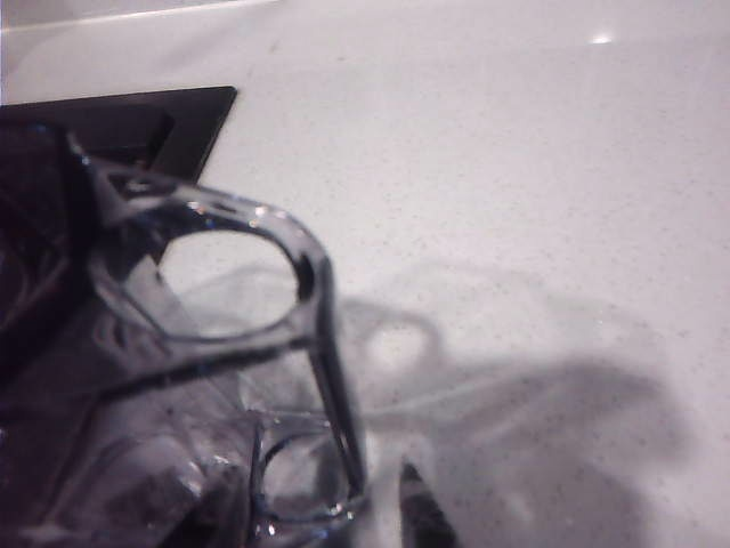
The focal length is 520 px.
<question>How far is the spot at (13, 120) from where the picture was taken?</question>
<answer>Maybe 11in.</answer>
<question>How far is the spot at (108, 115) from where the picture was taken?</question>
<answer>Maybe 11in.</answer>
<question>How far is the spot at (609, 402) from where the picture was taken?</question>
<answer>Maybe 6in.</answer>
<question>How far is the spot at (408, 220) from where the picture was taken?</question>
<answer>Maybe 8in.</answer>
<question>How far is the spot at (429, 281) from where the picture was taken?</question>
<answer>Maybe 7in.</answer>
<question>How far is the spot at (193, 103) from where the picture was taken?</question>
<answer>Maybe 11in.</answer>
